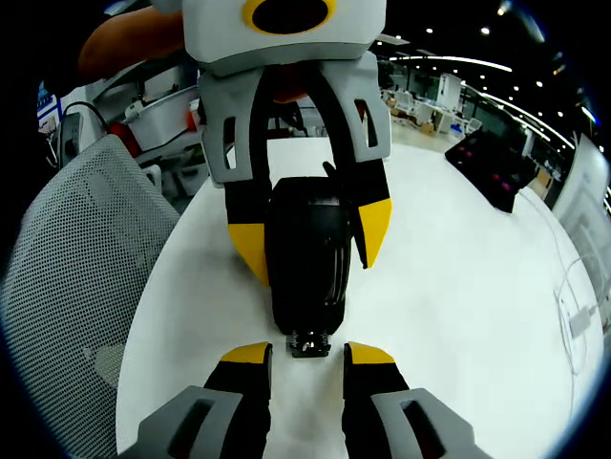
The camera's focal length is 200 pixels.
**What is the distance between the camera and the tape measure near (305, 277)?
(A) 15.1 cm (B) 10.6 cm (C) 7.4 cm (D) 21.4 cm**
B

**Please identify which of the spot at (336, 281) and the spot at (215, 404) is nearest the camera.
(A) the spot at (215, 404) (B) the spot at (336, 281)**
A

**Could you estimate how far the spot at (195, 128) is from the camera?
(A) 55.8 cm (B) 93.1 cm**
B

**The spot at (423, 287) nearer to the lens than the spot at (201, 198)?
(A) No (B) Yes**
B

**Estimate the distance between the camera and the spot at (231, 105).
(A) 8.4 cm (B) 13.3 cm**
A

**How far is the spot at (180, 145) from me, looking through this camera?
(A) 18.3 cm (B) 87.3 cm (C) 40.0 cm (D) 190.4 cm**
B

